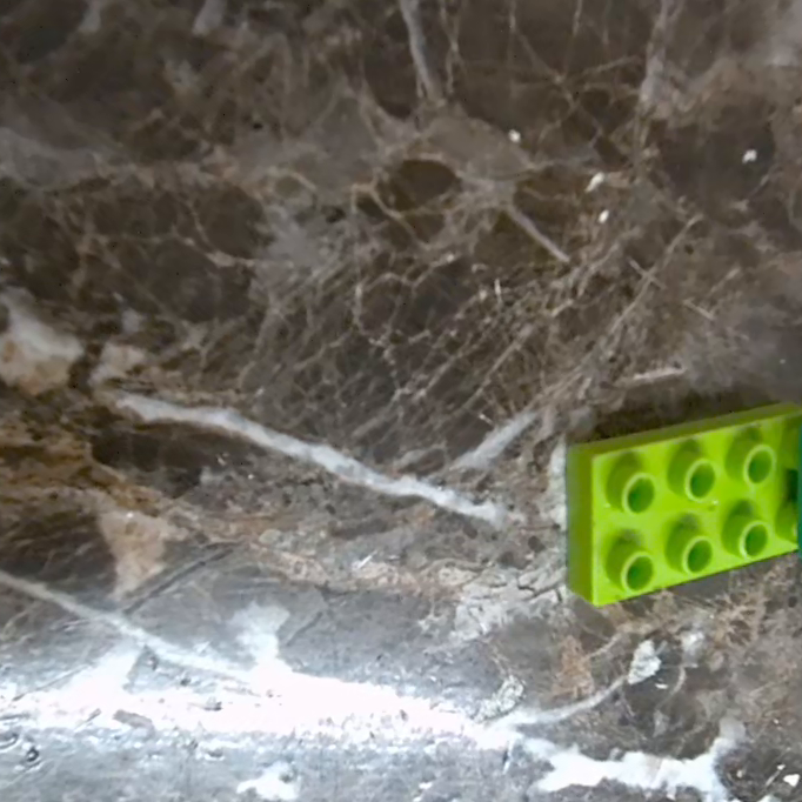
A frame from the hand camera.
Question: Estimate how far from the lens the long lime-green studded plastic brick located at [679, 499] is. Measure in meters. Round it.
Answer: 0.17 m

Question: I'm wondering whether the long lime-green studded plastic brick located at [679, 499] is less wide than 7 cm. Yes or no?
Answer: yes

